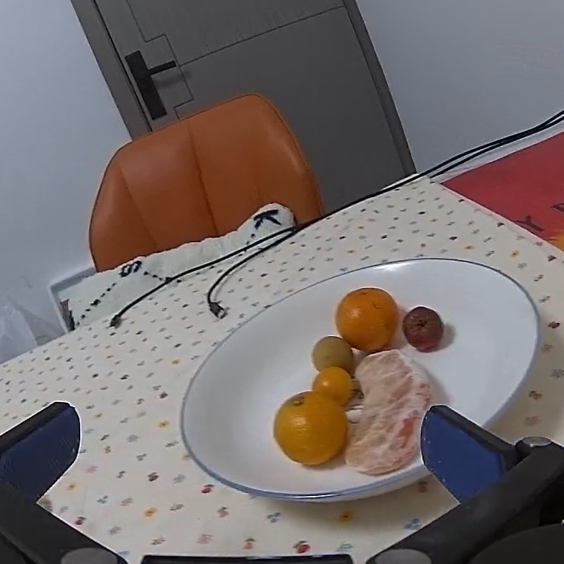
From the image, the width of the yellow fruit at pixel <309, 428> is estimated at 0.037 m.
From the viewpoint of this photo, the peeled pomelo segment is 0.268 m away.
Looking through the camera, the yellow fruit at pixel <309, 428> is about 0.257 m away.
